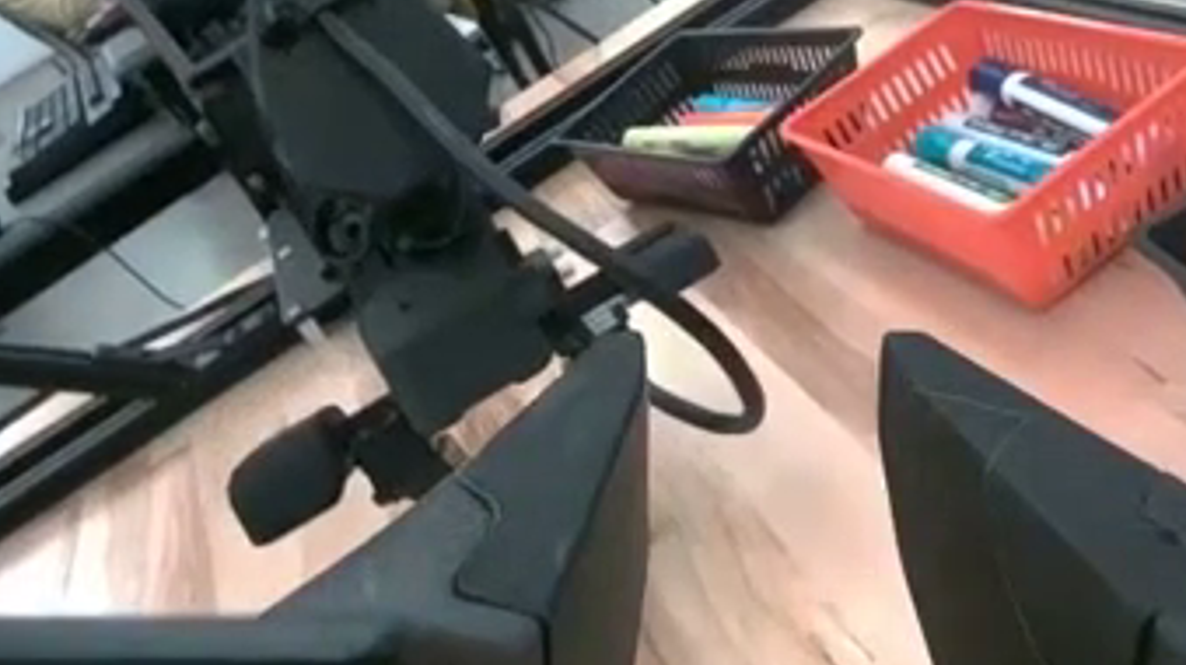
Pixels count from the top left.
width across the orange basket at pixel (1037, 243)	5 inches
